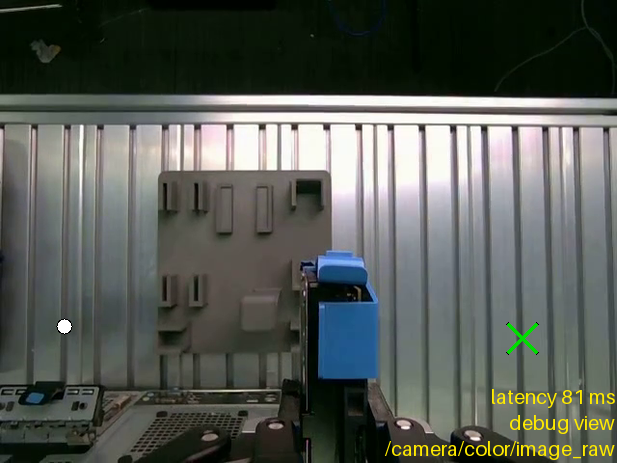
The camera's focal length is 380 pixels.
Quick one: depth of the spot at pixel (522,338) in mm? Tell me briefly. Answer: Maybe 471 millimetres.
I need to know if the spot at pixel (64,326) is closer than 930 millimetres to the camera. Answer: Yes.
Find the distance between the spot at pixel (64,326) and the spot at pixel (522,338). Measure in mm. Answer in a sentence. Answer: The distance is about 560 millimetres.
